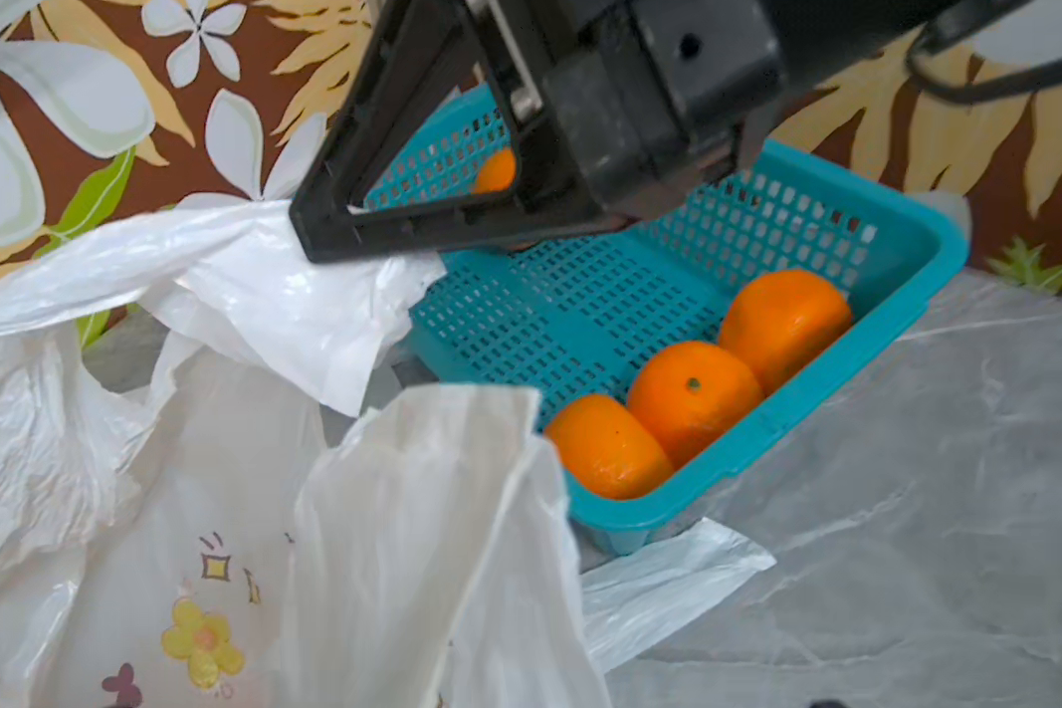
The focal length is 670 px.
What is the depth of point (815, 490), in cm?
37.9
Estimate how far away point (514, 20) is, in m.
0.116
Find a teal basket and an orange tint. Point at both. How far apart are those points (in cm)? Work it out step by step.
Teal basket: at (553, 315), depth ≈ 50.3 cm
Orange tint: at (785, 319), depth ≈ 37.7 cm
Difference in the image plane ≈ 11.5 cm
Depth difference = 50.3 − 37.7 = 12.6 cm
Total distance = √(difference in the image plane² + depth difference²) = √(11.5² + 12.6²) = 17.1 cm
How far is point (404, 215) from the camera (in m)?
0.147
